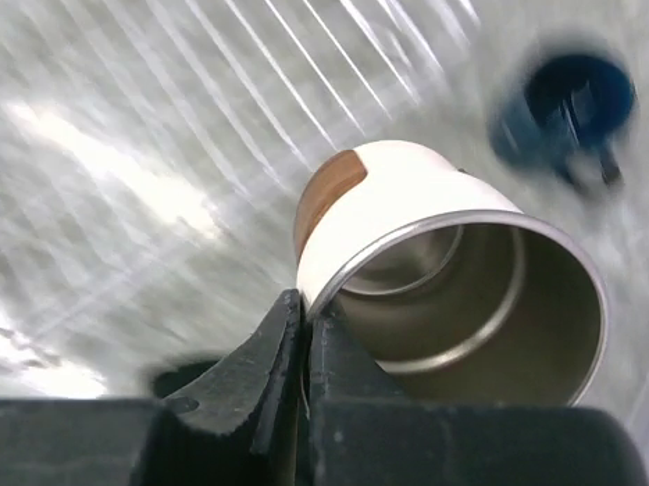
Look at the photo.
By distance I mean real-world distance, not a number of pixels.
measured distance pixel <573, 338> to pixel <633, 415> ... 377 mm
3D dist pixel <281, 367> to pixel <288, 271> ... 353 mm
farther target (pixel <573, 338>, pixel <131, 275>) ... pixel <131, 275>
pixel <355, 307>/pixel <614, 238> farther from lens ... pixel <614, 238>
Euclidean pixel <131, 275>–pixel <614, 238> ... 408 mm
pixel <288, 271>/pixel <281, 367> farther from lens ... pixel <288, 271>
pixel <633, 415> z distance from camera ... 444 mm
